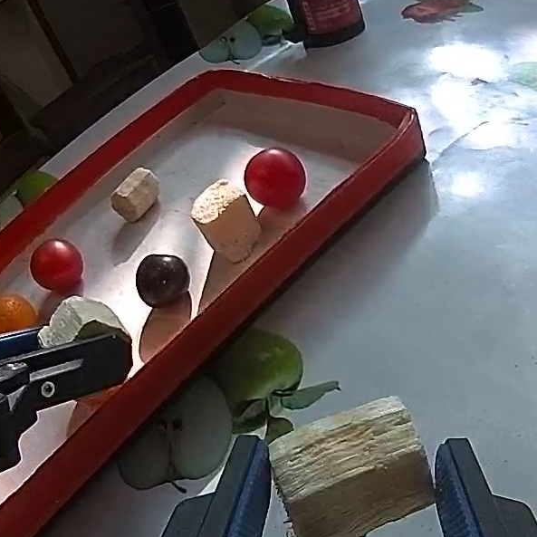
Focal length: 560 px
Q: The similar pale chunk stays put; to reach it, must the tray located at (335, 97) move farther from the camera or closer to it?
A: closer
Q: Is the similar pale chunk narrow enough to fit between fingers that open to 0.5 inches?
A: no
Q: which direction does the similar pale chunk have to move sideways to be centered in the pic?
A: left
